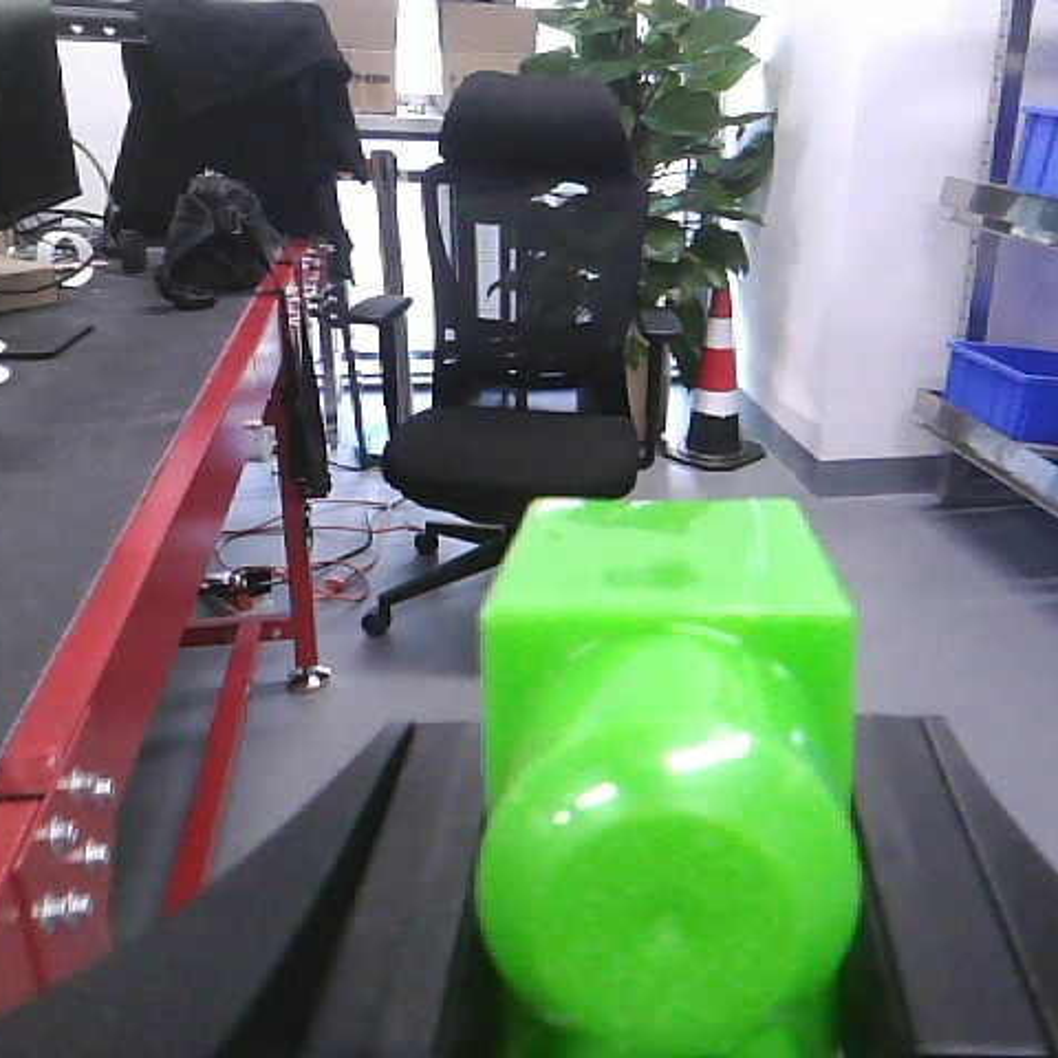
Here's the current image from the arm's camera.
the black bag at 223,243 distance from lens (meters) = 1.65
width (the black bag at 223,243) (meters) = 0.16
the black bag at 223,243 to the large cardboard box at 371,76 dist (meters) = 1.36
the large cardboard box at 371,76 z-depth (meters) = 2.82
